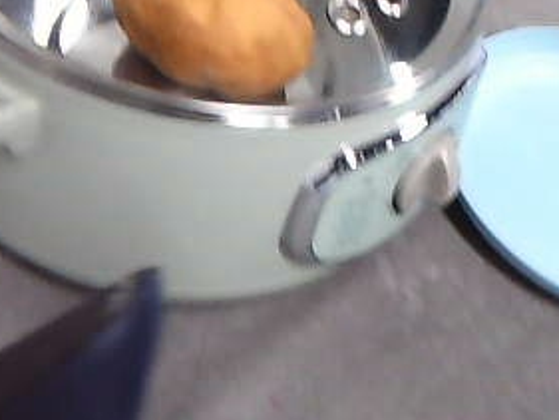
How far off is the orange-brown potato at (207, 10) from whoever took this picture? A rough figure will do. 38 centimetres.
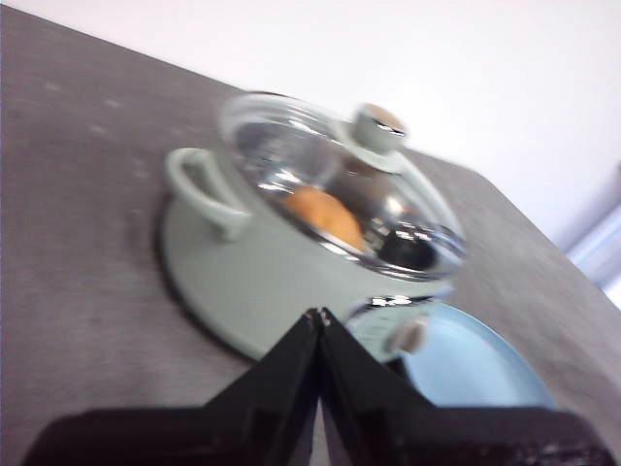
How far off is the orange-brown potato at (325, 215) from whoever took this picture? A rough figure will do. 37 centimetres.
